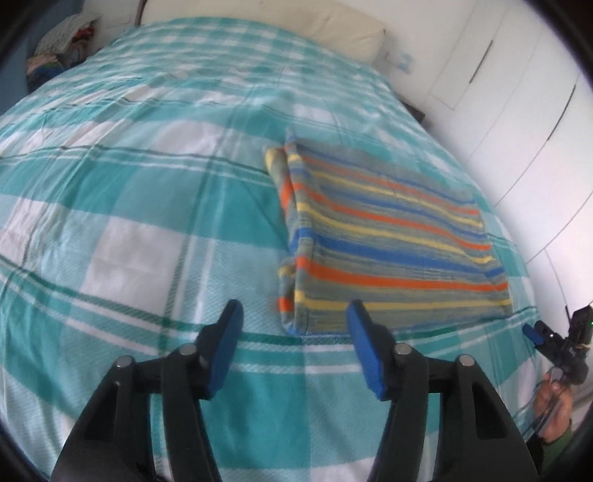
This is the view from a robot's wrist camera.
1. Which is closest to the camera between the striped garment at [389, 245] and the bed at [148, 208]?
bed
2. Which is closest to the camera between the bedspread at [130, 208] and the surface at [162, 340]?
surface at [162, 340]
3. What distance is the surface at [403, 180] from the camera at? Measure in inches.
12.4
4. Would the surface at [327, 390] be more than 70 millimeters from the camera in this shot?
Yes
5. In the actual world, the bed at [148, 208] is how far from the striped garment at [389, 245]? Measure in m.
0.232
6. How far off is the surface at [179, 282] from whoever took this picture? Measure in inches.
5.7
